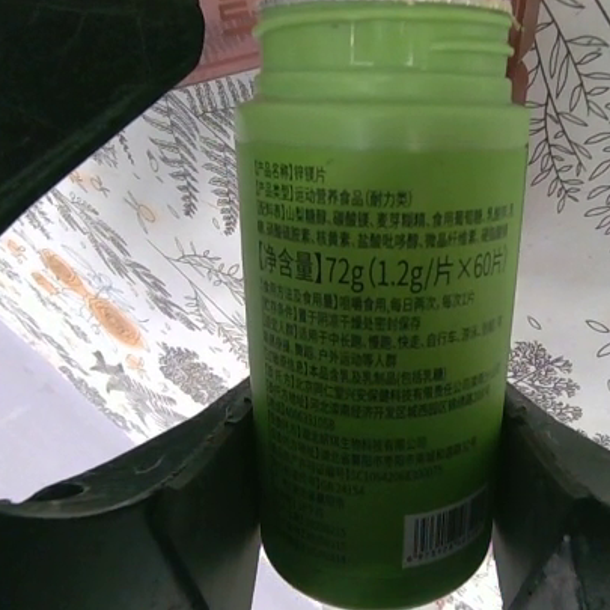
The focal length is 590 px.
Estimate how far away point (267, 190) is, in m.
0.088
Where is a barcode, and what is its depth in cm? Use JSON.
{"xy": [436, 533], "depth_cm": 10.3}
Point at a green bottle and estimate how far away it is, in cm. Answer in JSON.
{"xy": [381, 133], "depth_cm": 7.9}
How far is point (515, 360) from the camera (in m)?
0.199
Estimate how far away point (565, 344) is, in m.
0.182
